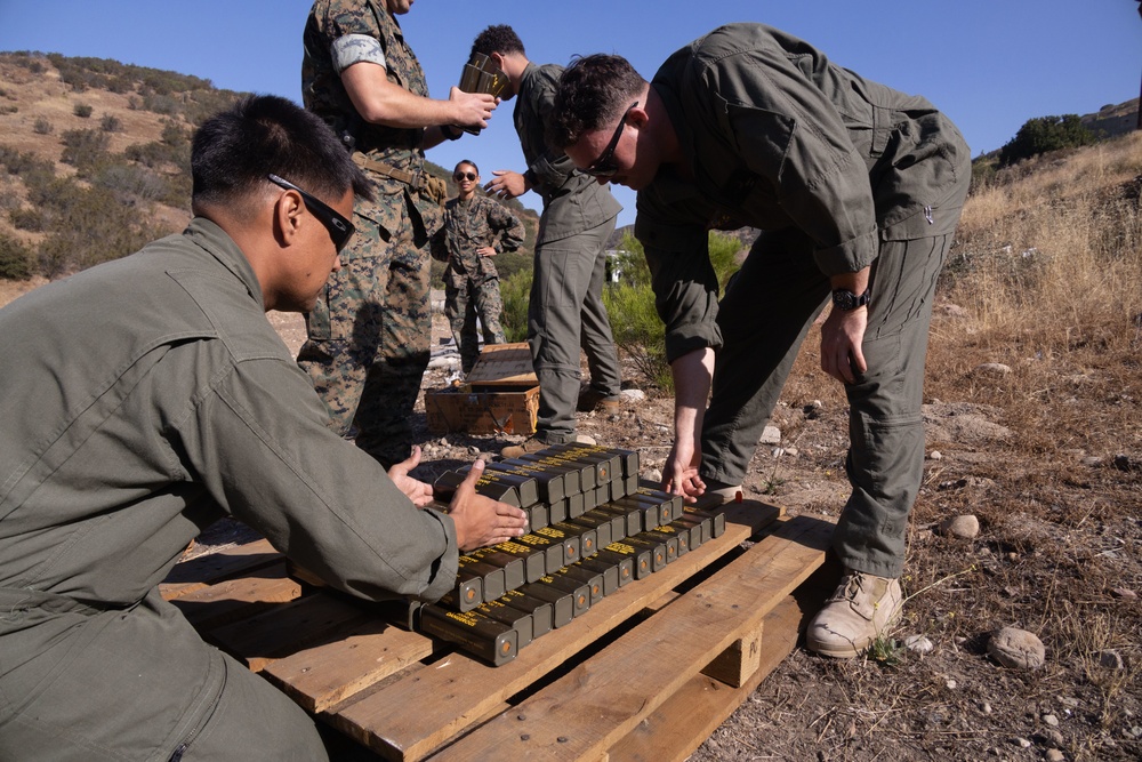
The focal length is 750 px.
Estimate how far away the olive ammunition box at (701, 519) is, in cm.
298.4
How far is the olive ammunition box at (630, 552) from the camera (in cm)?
254.9
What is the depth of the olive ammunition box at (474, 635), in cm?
202.7
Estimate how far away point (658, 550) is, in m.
2.668
